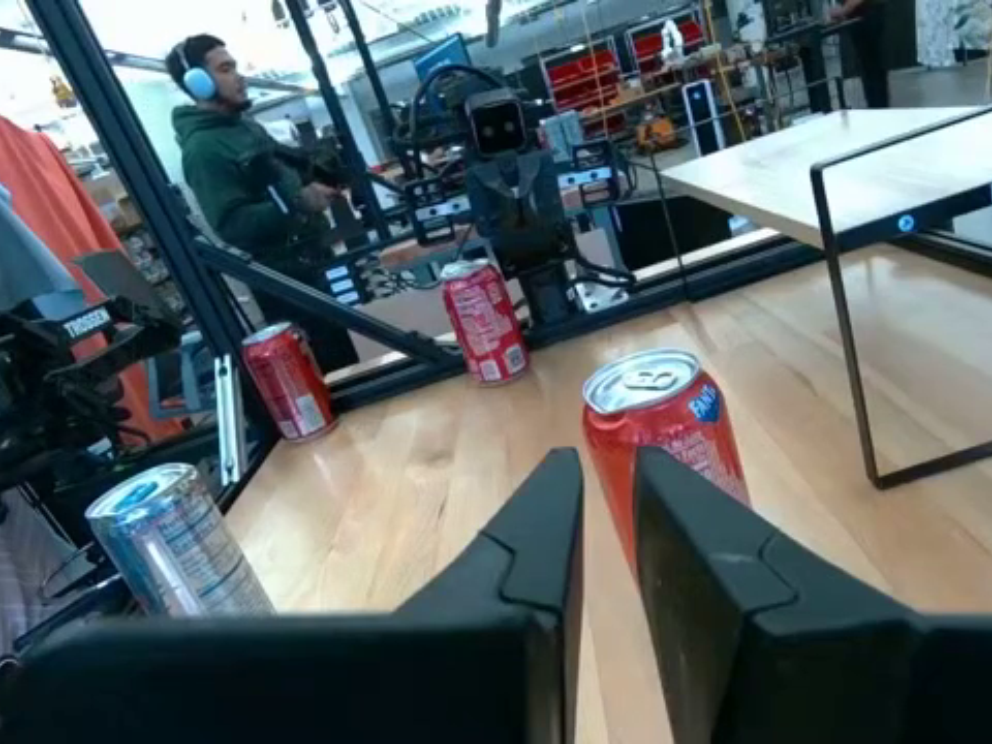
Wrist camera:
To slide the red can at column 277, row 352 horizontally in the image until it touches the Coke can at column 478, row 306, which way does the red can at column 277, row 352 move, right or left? right
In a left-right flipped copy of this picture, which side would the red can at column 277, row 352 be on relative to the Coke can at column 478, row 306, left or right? right
